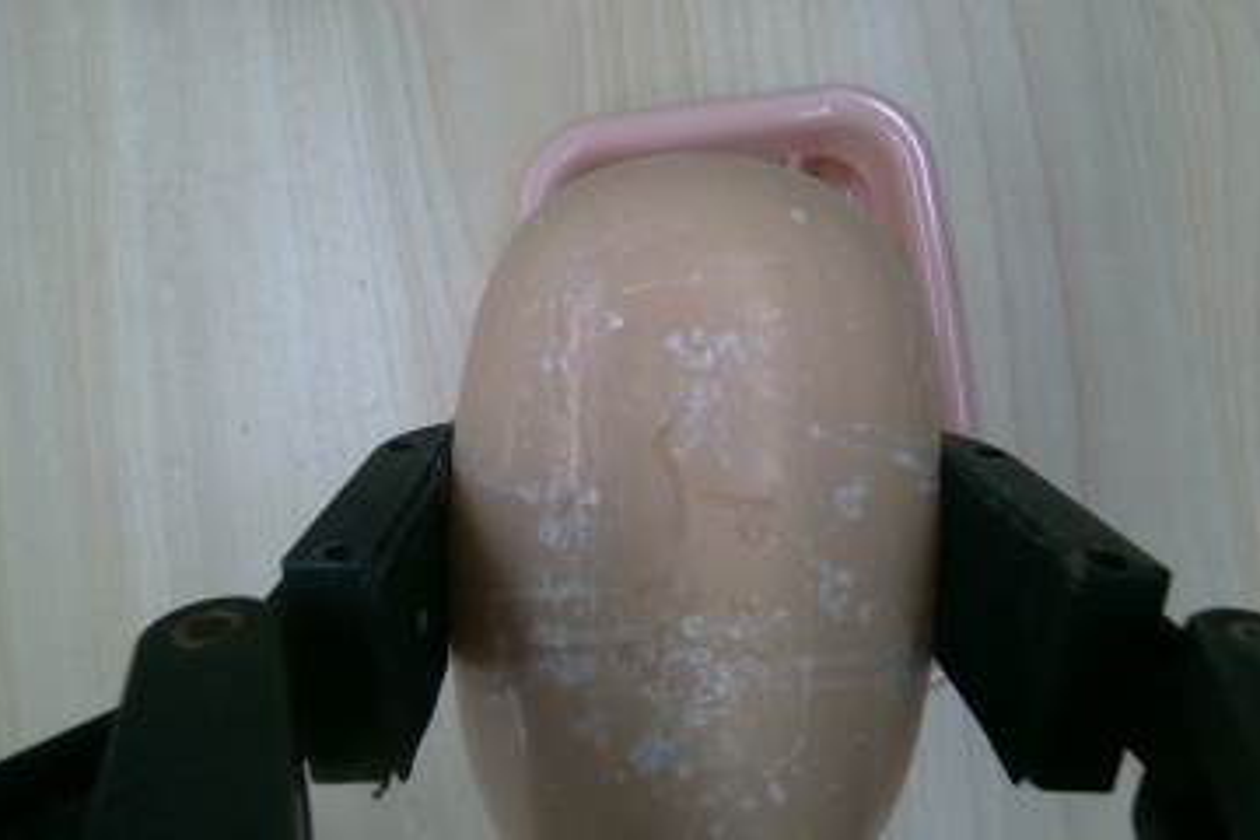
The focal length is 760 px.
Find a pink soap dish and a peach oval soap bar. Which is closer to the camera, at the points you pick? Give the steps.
Pink soap dish: pixel (834, 131), depth ≈ 15.2 cm
Peach oval soap bar: pixel (694, 516), depth ≈ 7.3 cm
Comparison: 7.3 < 15.2
Closer to the camera: peach oval soap bar
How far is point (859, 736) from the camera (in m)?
0.07
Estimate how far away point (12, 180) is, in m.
0.19
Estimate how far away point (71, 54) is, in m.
0.19
